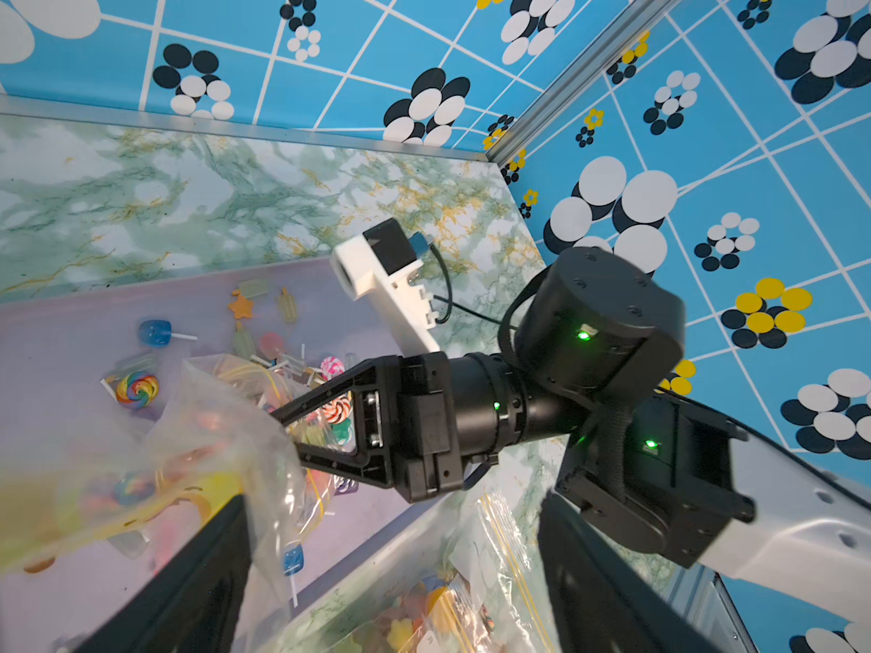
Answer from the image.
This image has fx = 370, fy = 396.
How far forward until the jaws are level with the lilac tray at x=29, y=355?
[A] 651 mm
[B] 315 mm
[C] 74 mm
[D] 152 mm
Answer:
D
From the jaws, how far left or right is the lilac tray?
[A] right 253 mm
[B] left 253 mm
Answer:
B
